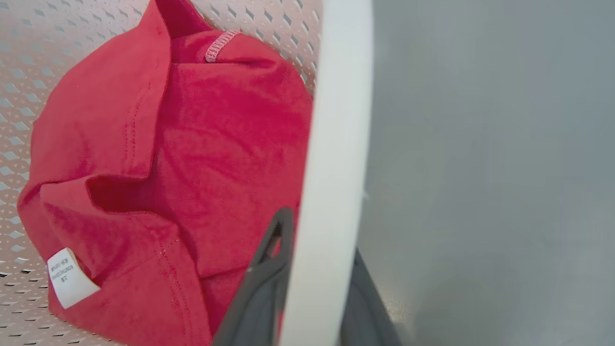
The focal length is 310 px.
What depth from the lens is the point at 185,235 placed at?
16.6 cm

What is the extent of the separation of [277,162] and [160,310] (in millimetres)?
96

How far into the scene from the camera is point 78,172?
0.15 metres

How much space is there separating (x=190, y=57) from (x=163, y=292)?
12.6cm

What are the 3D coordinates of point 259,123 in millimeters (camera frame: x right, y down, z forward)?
(-26, -27, 169)

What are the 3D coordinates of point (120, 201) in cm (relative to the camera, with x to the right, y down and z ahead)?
(-9.8, 1.5, 16.0)

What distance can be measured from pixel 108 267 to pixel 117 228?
0.90 inches

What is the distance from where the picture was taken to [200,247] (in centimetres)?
16.4

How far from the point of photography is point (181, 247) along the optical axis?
0.16 metres

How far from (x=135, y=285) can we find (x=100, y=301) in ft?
0.07

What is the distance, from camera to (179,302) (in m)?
0.15

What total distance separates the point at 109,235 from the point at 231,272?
0.213 feet

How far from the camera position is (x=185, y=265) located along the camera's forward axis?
15.9 cm

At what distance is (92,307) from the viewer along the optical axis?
161 mm

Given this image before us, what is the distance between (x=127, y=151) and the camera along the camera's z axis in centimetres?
15.4

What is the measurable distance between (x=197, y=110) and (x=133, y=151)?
0.04 meters

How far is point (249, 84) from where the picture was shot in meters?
0.16

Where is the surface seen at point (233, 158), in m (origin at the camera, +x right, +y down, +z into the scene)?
(-0.041, -0.008, 0.169)
